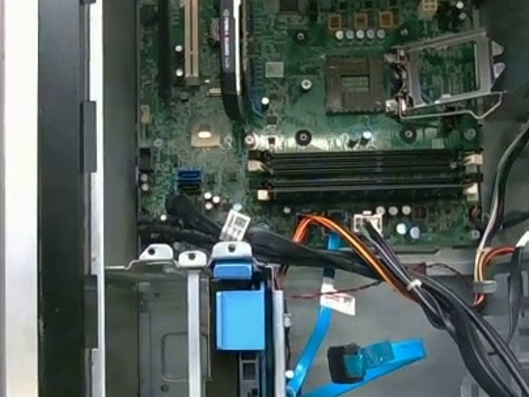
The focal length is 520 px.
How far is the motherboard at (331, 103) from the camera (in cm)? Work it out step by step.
Actual span ≈ 24.4 cm
Opposite edges: (140, 103), (490, 103)
Apparent span = 490 − 140 = 350 px
Distance from the camera = focal length × actual span / apparent span = 520 × 24.4 / 350 = 36.3 cm
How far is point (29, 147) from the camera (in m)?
0.404
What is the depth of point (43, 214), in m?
0.219
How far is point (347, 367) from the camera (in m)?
0.191
